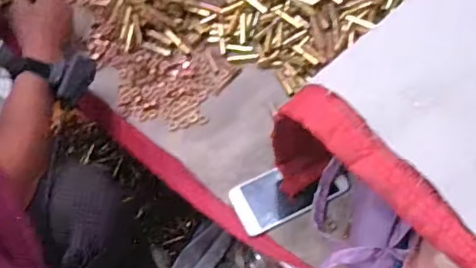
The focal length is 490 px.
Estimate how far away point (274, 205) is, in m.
0.61
